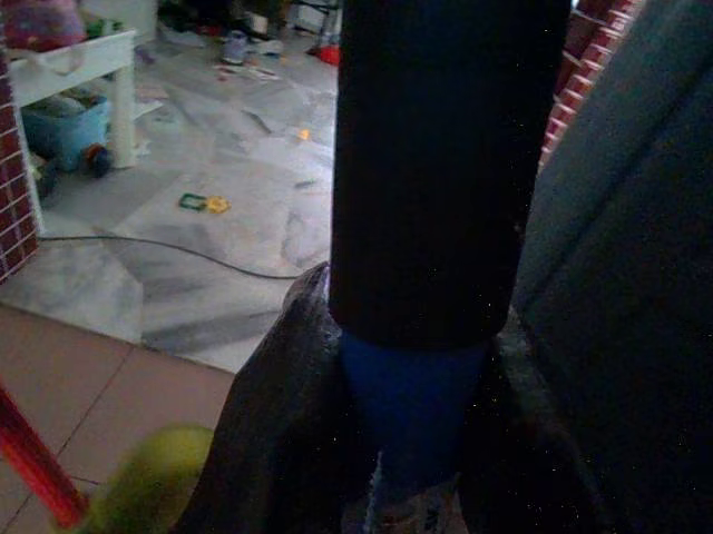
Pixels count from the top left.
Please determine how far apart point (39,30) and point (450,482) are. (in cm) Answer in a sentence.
The distance of point (39,30) from point (450,482) is about 120.7 cm.

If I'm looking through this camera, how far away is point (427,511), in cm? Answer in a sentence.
Measured from the camera, point (427,511) is 7.1 cm away.

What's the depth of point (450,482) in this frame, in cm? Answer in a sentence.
The camera sees point (450,482) at a depth of 6.8 cm.

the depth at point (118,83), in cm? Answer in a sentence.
The camera is separated from point (118,83) by 126.7 cm.

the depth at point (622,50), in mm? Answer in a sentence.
In this image, the depth of point (622,50) is roughly 535 mm.

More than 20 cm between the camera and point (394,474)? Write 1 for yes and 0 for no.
0

